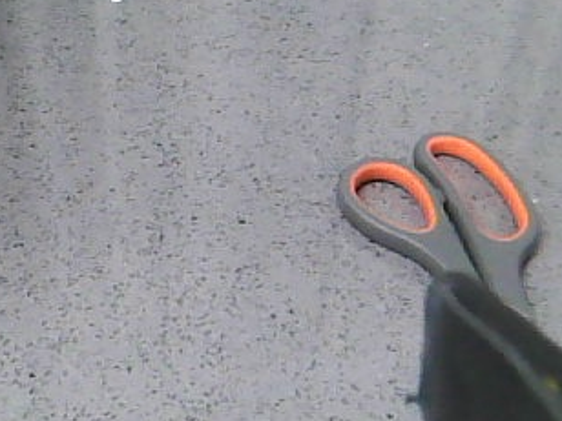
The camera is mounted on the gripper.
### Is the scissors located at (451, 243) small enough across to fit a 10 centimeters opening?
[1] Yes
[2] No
1

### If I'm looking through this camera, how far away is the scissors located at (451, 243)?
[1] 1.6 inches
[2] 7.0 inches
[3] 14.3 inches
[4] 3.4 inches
3

